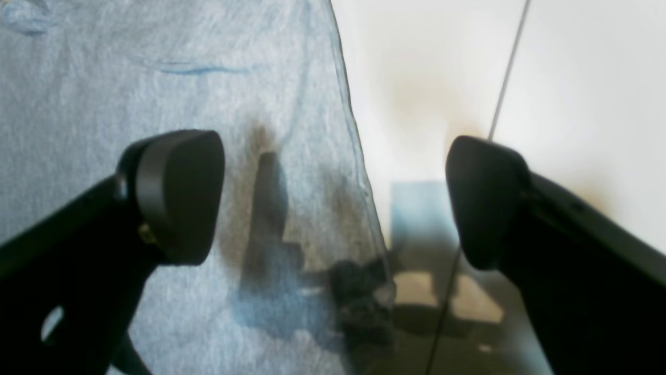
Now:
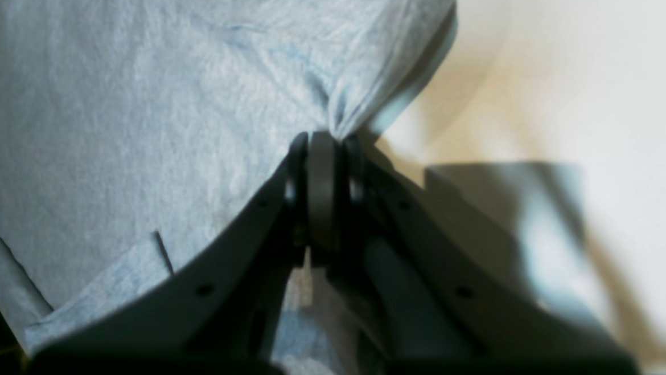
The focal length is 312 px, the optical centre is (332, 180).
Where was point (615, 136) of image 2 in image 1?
[382, 148]
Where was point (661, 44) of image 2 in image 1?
[399, 96]
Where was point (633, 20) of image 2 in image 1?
[386, 82]
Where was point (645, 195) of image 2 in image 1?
[399, 182]
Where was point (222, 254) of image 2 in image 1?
on the gripper
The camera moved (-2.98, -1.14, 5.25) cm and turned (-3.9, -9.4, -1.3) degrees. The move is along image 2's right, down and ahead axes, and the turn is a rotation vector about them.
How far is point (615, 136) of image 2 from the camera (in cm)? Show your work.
Match in image 1: (382, 148)
Lens distortion: small
Without the rotation = (382, 148) rotated by (3.9, 9.4, 1.3) degrees = (438, 126)
Shift in x = 438 - 615 = -177 px
Pixels from centre = 438 - 332 = 106 px
Depth = (focal length * move right - pixels from centre * move ahead) / shift = (312 * (-2.98) - 106 * 5.25) / (-177) = (-929.76 - 556.5) / (-177) = -1486.26 / (-177) = 8.4 cm
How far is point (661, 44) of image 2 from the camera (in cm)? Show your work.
Match in image 1: (399, 96)
Lens distortion: too large to triangulate
Depth by eye ≈ 7.7 cm
